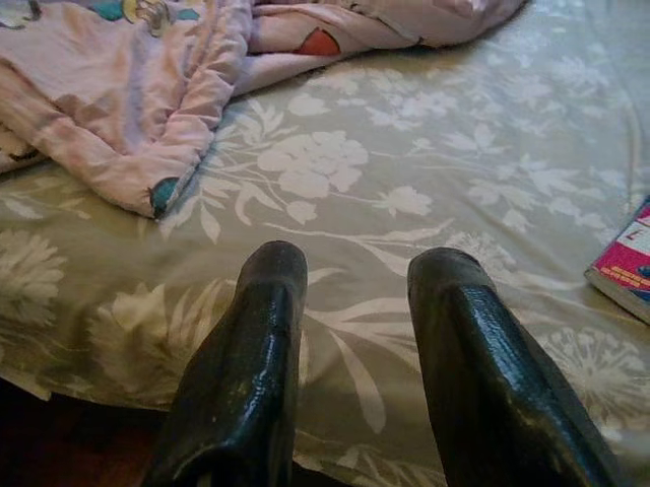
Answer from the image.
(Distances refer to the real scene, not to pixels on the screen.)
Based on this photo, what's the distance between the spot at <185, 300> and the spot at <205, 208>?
3.6 inches
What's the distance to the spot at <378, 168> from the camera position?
17.0 inches
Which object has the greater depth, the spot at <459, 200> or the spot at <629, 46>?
the spot at <629, 46>
